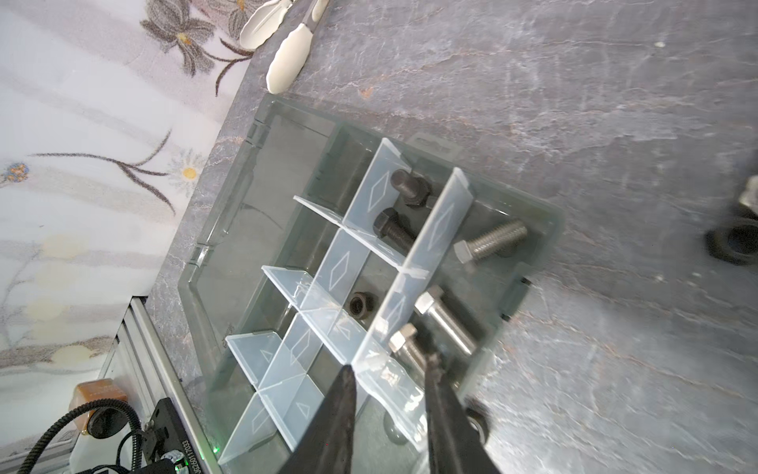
**What forward advance puts the fingertips level with the black screw located at (414, 188)? Answer in meters.**
0.149 m

**Forward distance along the tool axis, fingertips to the silver screw located at (506, 234)? Answer in meters.**
0.102 m

**how far left right up down to get on the black screw located at (414, 188)
Answer in meters.**
Right 0.024 m; up 0.015 m

**Relative to my gripper, is the silver screw located at (506, 234) on the left or the right?**
Right

